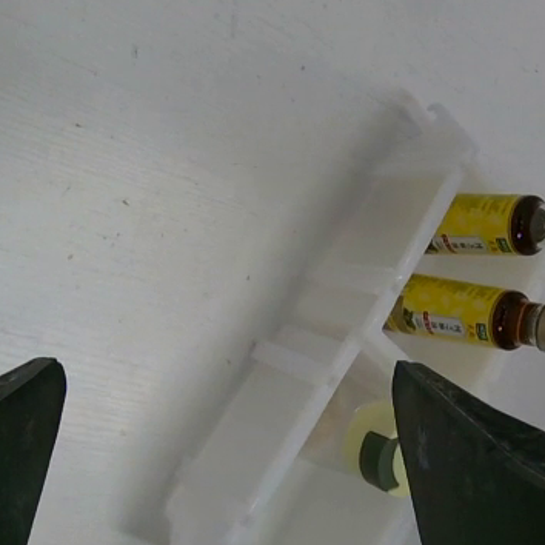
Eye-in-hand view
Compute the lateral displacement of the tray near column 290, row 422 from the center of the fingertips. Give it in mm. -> It comes to 29 millimetres to the right.
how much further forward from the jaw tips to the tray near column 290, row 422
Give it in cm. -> About 8.2 centimetres.
